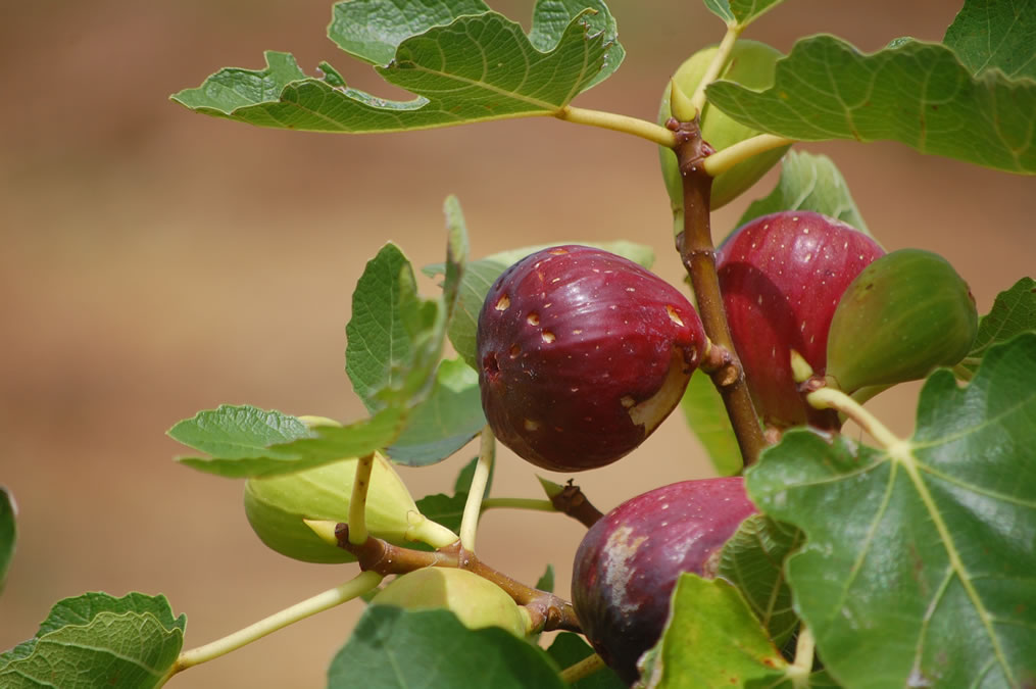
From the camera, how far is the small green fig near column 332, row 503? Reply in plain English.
I'd estimate 14 inches.
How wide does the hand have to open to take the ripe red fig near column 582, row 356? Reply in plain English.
My estimate is 2 inches.
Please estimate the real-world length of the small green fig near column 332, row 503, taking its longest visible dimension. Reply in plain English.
Maybe 2 inches.
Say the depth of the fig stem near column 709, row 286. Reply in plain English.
The camera is 14 inches from the fig stem near column 709, row 286.
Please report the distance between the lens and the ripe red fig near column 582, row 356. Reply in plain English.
13 inches.
